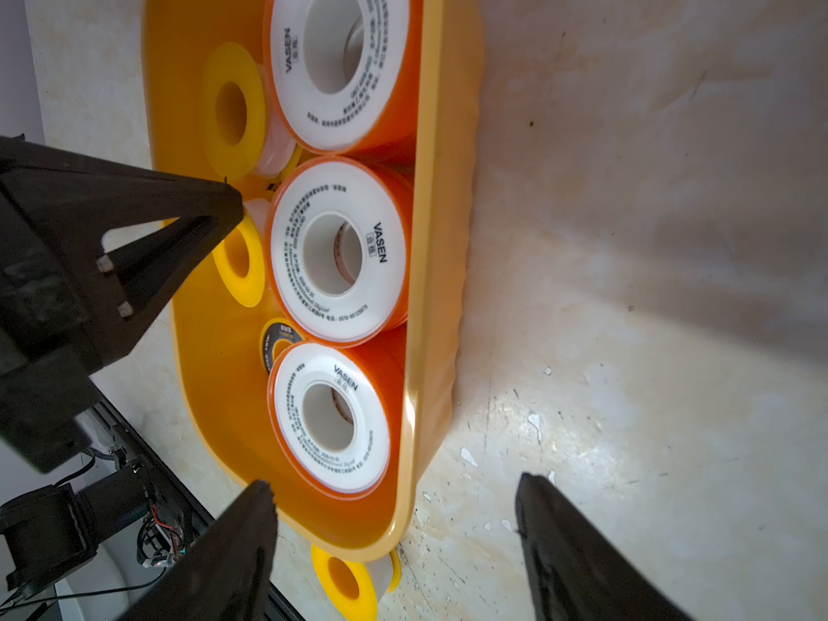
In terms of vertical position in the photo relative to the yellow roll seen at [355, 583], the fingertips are further up.
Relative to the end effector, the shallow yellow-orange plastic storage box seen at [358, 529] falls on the left.
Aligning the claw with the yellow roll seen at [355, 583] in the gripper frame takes 2.9 cm to the left and 17.0 cm down.
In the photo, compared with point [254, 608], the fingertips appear higher.
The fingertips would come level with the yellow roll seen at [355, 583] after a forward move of 6.4 cm.
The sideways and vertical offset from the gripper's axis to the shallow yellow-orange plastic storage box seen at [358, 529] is 1.8 cm to the left and 6.5 cm down.
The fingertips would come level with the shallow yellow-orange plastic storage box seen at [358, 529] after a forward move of 3.3 cm.
